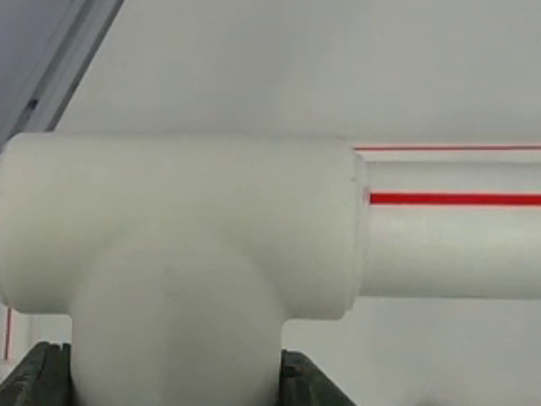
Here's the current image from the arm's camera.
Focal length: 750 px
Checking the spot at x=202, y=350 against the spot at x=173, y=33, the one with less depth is the spot at x=202, y=350.
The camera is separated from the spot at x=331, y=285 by 11.8 cm.
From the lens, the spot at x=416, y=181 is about 12.4 cm away.
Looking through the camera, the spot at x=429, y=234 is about 12.1 cm away.
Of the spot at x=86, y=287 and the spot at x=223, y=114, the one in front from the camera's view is the spot at x=86, y=287.
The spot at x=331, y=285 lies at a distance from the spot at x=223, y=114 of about 46.5 cm.
